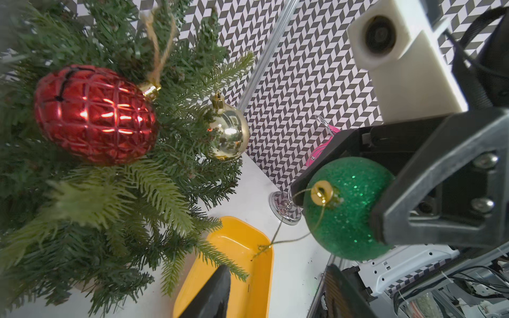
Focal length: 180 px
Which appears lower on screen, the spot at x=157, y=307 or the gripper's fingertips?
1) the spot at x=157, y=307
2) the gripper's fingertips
1)
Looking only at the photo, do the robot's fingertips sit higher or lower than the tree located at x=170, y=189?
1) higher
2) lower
2)
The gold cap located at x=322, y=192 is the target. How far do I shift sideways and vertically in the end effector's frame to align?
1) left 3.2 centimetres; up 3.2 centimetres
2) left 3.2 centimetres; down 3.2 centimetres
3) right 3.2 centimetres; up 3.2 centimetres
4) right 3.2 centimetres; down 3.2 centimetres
3)
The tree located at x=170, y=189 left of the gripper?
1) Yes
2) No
1)
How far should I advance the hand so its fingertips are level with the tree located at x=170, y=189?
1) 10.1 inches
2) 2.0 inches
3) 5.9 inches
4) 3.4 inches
2)
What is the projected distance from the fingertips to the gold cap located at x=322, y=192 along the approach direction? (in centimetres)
1.7 centimetres
